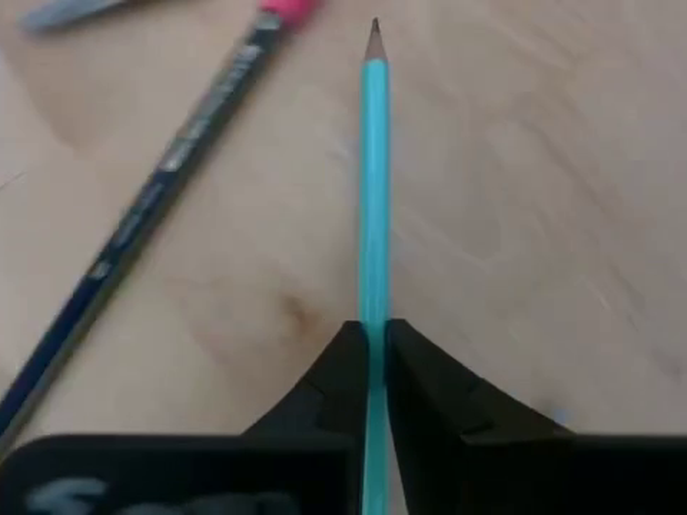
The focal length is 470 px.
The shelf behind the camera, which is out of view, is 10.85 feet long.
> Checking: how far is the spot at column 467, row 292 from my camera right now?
12.3 centimetres from the camera.
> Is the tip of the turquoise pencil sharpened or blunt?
The tip of the turquoise pencil is sharpened.
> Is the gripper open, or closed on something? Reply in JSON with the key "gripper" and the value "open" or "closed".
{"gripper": "closed"}
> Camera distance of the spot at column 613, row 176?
Somewhere near 12.8 centimetres.
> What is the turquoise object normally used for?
Writing or drawing
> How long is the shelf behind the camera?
The shelf behind the camera is 10.85 feet long.
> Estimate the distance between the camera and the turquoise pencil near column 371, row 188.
It's 11.7 centimetres away.
